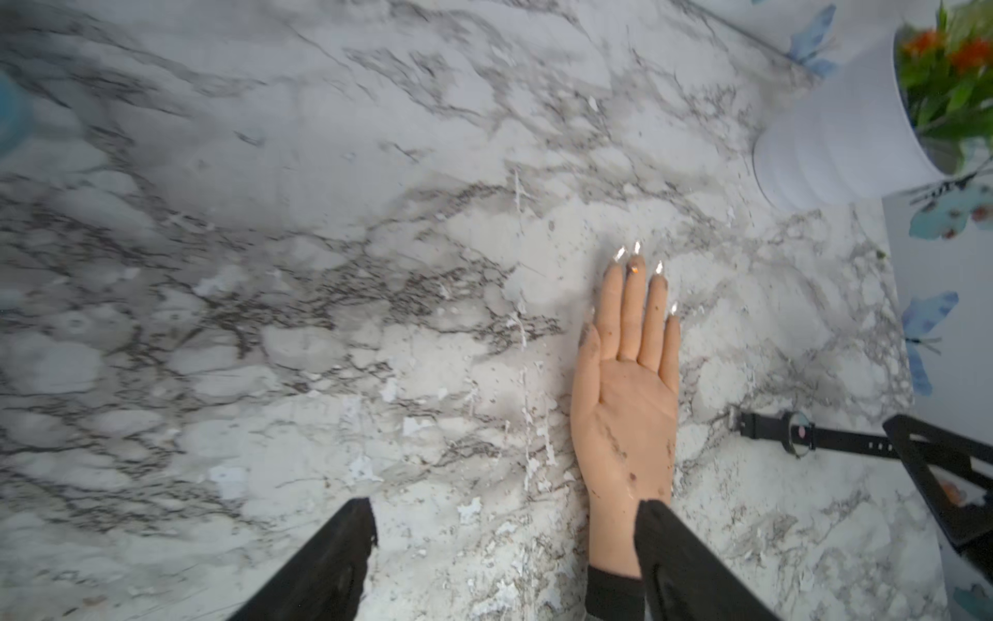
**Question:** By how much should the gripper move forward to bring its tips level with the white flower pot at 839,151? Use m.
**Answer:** Roughly 0.275 m.

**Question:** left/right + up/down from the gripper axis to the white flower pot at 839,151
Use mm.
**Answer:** It's 301 mm right and 72 mm up.

